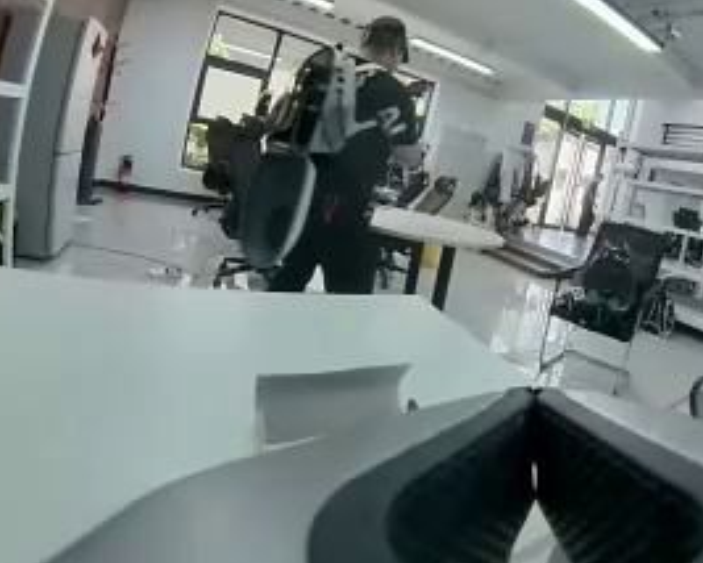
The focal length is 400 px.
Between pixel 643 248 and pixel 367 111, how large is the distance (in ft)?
5.57

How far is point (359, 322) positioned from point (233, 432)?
330 mm

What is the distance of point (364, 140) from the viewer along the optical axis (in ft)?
4.90

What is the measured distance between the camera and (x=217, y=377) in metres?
0.51

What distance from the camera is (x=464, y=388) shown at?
0.54 meters

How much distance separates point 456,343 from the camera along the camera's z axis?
67.4 centimetres

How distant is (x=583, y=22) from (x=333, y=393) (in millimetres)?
4018

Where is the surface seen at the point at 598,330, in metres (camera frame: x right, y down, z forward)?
(1.241, 0.305, 1.811)

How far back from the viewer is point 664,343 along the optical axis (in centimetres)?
261.9

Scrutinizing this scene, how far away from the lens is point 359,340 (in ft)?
2.13

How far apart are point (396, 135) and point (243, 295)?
101.4 centimetres

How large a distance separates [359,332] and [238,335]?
7.30 inches

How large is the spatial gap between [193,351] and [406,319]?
362 millimetres

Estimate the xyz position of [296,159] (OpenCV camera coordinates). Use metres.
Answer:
(-0.212, -0.428, 1.460)

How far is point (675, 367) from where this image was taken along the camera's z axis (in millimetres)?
2213

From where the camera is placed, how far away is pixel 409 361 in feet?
1.98

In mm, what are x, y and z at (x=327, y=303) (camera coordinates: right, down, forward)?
(-43, 40, 765)

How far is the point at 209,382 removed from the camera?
1.635 ft
